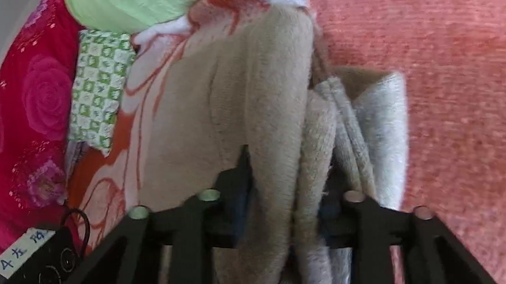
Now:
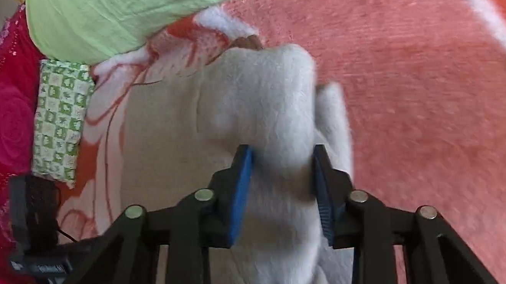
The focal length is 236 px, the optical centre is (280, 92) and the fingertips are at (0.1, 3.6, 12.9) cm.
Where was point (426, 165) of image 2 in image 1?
[494, 198]
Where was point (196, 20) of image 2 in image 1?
out of view
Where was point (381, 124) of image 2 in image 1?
[449, 136]
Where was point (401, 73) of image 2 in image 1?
[479, 72]
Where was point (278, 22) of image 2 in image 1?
out of view
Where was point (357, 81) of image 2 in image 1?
[426, 75]
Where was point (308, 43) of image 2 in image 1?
[369, 20]
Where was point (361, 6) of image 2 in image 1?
out of view
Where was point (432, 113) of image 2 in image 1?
out of view
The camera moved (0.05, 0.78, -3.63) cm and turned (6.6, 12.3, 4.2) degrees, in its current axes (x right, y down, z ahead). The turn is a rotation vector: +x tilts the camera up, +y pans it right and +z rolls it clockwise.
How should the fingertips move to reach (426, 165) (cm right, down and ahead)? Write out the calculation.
In image 1: (494, 198)
Lens distortion: too large to triangulate
Depth: about 11.9 cm
Right of the camera: about 8.9 cm
Down from the camera: about 4.4 cm
Offset = (right, down, depth) - fingertips = (8.9, 4.4, 11.9) - (0.1, 3.6, 12.9) = (8.8, 0.8, -1.0) cm
Between the fingers? no
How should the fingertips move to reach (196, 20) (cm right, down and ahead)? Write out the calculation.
In image 1: out of view, so can't triangulate
Depth: about 25.1 cm
Right of the camera: about -9.8 cm
Down from the camera: about -8.3 cm
Offset = (right, down, depth) - fingertips = (-9.8, -8.3, 25.1) - (0.1, 3.6, 12.9) = (-9.9, -11.9, 12.2) cm
Between the fingers? no
